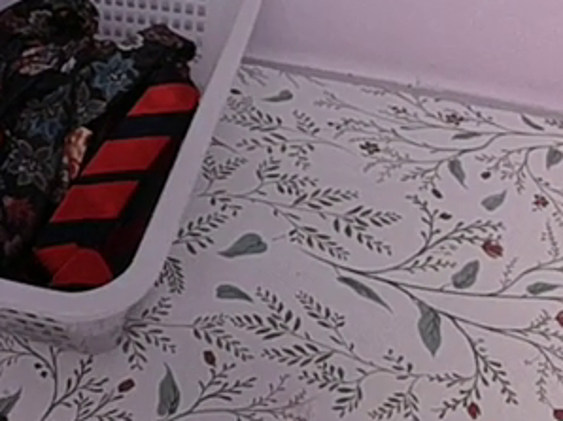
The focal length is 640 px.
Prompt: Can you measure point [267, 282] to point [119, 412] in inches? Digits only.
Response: 4.9

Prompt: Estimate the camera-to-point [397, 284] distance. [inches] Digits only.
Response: 16.3

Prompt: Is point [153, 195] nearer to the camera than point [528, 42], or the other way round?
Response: point [153, 195]

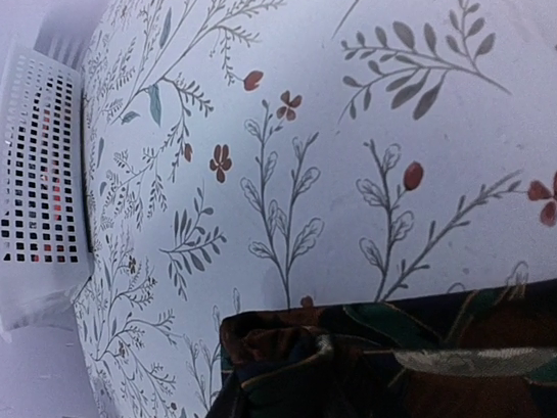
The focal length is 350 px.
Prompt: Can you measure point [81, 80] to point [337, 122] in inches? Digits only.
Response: 16.4

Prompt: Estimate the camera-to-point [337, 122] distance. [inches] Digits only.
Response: 4.3

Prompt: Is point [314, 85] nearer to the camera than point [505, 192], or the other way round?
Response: point [505, 192]

